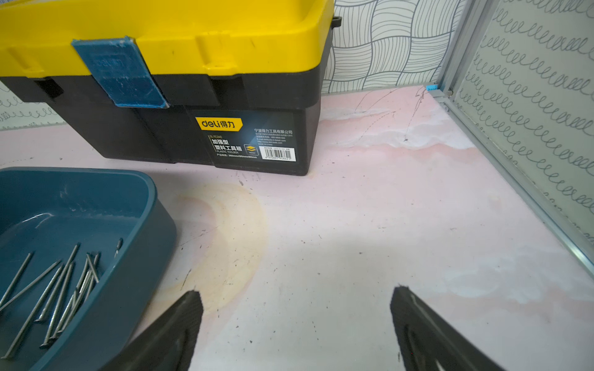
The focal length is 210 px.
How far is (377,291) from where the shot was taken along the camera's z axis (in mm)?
177

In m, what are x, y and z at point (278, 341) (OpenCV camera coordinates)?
(-0.012, 0.117, 0.162)

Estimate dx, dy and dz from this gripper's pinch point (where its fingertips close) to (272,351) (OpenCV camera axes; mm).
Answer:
(-17, 70, 64)

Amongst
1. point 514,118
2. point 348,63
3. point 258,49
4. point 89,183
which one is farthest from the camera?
point 348,63

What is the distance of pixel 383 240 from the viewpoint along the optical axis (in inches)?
8.08

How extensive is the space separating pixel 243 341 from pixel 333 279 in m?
0.087

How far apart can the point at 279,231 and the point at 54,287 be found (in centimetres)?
22.1

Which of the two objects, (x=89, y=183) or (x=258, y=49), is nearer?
(x=258, y=49)

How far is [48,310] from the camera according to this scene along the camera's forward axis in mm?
190

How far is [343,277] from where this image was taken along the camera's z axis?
18.7 cm

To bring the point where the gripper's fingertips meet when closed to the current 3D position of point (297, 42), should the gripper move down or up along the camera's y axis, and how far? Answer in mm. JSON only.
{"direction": "up", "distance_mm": 140}

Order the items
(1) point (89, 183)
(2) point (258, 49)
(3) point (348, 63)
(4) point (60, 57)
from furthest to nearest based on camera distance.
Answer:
(3) point (348, 63), (1) point (89, 183), (4) point (60, 57), (2) point (258, 49)

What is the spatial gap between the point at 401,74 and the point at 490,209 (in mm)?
297

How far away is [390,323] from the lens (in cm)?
16.3

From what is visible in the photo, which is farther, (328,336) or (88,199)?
(88,199)

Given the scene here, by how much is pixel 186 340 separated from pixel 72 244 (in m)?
0.254

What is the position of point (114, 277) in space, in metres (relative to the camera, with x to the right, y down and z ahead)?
(-0.123, 0.062, 0.143)

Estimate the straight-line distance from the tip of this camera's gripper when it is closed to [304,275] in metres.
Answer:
0.101

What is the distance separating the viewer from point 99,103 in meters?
0.225

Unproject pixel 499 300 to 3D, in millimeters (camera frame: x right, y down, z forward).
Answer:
(163, 88, 165)

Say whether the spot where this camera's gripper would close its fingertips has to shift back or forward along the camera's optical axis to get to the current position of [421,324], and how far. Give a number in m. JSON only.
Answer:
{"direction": "back", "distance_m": 0.022}

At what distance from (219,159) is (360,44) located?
0.310m

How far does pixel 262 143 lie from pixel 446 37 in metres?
0.391

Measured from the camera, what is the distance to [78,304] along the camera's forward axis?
0.614ft

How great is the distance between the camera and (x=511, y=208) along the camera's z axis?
0.699 feet

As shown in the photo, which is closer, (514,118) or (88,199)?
(88,199)

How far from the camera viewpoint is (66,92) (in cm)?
22.3
